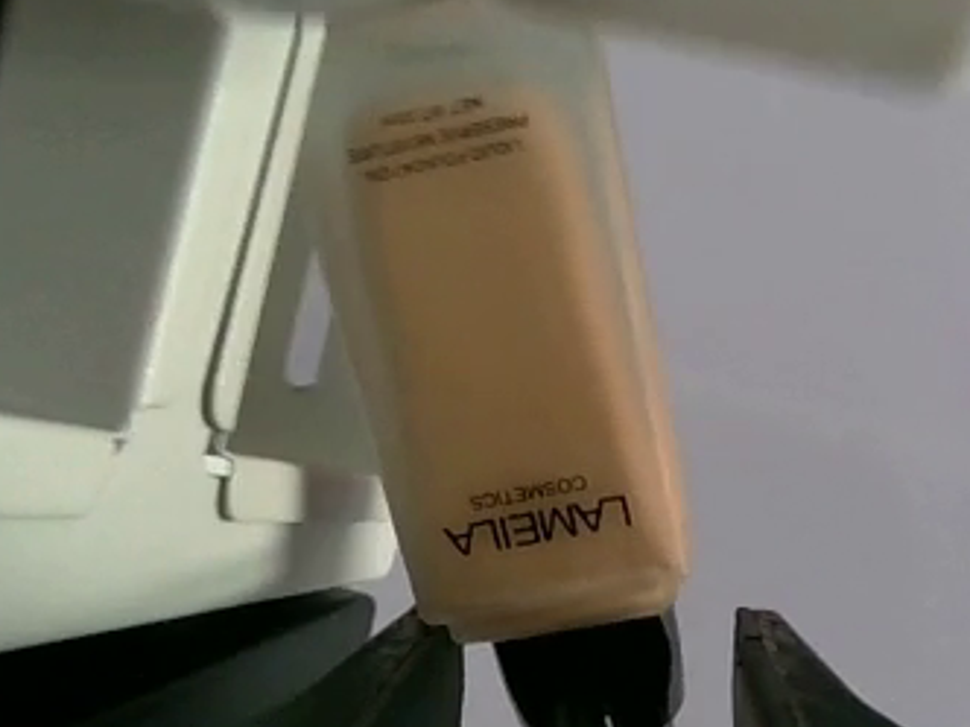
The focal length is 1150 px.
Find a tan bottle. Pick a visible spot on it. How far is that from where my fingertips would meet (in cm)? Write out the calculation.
Where the fingertips would meet: at (594, 631), depth ≈ 14.9 cm
Tan bottle: at (498, 345), depth ≈ 11.5 cm
Forward = object depth − fingertip depth = 11.5 − 14.9 = -3.4 cm
Right of the fingertips ≈ -0.8 cm
Down from the fingertips ≈ -3.2 cm
Distance = √(forward² + right² + down²) = √((-3.4)² + (-0.8)² + (-3.2)²) = 4.7 cm
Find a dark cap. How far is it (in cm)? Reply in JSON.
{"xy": [609, 702], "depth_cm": 13.8}
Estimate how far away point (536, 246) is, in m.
0.11
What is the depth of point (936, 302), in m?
0.49
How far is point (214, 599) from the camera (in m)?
0.11
